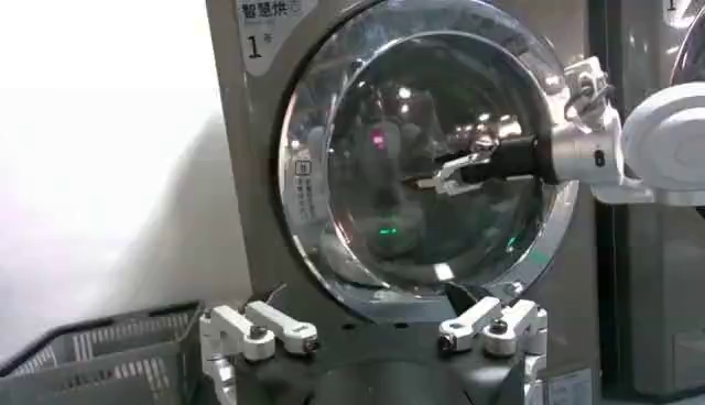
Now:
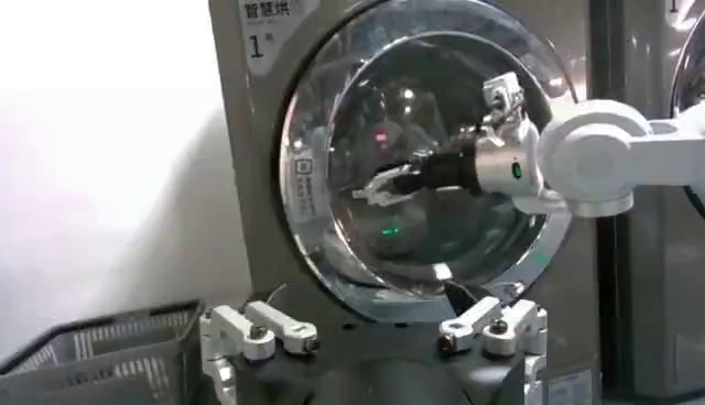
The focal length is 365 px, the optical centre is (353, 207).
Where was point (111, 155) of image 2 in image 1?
[110, 156]
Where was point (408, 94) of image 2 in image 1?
[405, 93]
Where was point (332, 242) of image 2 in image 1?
[330, 243]
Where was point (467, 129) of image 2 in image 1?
[463, 128]
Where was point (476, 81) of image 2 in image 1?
[475, 81]
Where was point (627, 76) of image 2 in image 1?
[624, 75]
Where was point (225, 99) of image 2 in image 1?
[223, 100]
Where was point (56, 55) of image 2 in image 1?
[55, 56]
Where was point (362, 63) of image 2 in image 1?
[361, 62]
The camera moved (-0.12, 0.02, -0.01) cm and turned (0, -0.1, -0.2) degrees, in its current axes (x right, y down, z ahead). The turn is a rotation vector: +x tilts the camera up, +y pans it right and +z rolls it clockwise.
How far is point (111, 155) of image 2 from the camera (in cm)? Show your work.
In image 1: (110, 156)
Lens distortion: small
With the camera's turn undone = (110, 156) rotated by (0, 0.1, 0.2) degrees = (111, 155)
Disparity in x = 111 − 111 = 0 px, too small to triangulate
Estimated depth ≈ 133.4 cm
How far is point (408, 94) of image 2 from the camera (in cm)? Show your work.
In image 1: (405, 93)
Lens distortion: small
With the camera's turn undone = (405, 93) rotated by (0, 0.1, 0.2) degrees = (406, 93)
Disparity in x = 406 − 408 = -2 px, too small to triangulate
Estimated depth ≈ 62.3 cm
